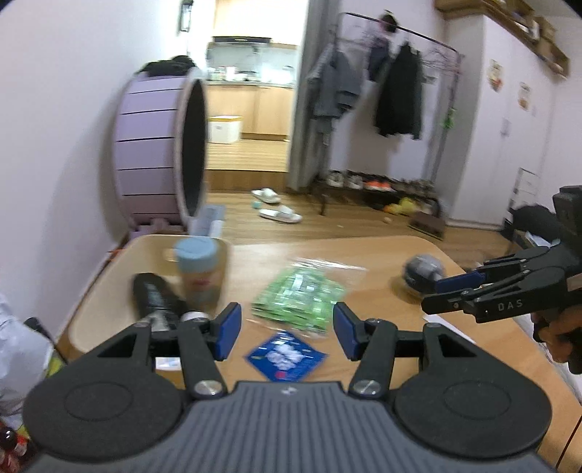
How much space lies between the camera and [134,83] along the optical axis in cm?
84.8

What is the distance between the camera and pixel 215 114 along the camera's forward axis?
3050 millimetres

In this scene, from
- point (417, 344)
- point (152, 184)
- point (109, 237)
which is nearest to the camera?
point (417, 344)

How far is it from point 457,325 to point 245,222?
4.724 feet

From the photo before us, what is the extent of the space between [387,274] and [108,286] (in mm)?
394

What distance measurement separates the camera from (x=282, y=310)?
31.7 centimetres

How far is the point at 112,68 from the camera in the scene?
2.650 feet

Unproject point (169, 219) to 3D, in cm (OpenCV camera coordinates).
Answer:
(-51.1, -10.9, 108.7)

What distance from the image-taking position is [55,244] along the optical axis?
0.65 m

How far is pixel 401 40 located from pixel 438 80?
1.532 feet

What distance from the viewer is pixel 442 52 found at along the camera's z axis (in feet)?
4.66

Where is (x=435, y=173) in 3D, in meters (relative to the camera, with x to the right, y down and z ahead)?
(1.231, -0.592, 1.960)

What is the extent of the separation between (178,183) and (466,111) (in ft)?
6.55

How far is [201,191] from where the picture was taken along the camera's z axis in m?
1.56

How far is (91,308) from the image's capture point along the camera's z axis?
0.680 ft

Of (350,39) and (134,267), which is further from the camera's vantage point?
(350,39)

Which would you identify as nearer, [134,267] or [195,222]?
[134,267]

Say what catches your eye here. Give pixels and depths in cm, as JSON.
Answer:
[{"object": "dark grey ball", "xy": [424, 271], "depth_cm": 35.0}, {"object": "black bottle", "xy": [156, 298], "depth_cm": 28.1}, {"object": "blue lid", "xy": [197, 253], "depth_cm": 27.5}, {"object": "beige container", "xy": [109, 291], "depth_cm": 24.6}, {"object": "small blue packet", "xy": [286, 355], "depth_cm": 26.5}, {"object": "green packet", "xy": [302, 291], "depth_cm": 34.5}]
